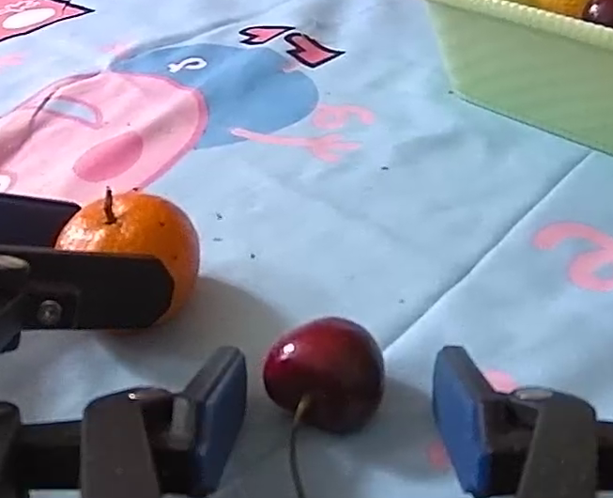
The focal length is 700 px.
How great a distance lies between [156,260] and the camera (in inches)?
6.79

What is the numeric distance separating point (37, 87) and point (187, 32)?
100mm

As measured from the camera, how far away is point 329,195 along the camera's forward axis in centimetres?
24.4

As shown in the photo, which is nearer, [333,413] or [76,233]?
[333,413]

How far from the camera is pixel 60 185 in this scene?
0.855 feet

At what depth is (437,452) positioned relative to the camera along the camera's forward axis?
15.2cm

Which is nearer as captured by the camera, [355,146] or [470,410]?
[470,410]

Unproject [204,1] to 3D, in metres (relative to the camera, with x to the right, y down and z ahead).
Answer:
(-0.072, -0.169, 0.457)

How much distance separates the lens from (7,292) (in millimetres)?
131

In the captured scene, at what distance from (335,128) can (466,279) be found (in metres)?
0.109

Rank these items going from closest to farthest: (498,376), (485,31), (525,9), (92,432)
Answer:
(92,432), (498,376), (525,9), (485,31)

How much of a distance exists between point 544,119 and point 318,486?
192mm

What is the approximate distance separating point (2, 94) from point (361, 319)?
25.7 cm

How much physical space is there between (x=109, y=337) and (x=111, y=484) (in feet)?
0.410

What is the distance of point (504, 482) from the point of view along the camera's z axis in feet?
0.310

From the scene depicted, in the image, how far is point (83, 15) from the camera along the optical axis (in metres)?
0.455

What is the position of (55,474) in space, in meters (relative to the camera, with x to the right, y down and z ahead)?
(-0.036, 0.032, 0.092)

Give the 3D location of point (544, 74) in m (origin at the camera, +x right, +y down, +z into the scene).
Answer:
(0.094, -0.068, 0.260)

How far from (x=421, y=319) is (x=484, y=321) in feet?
0.058

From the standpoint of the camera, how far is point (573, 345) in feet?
0.577

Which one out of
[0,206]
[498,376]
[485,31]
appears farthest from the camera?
[485,31]

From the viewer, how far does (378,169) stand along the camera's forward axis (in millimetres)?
257

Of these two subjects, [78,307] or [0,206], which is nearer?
[78,307]
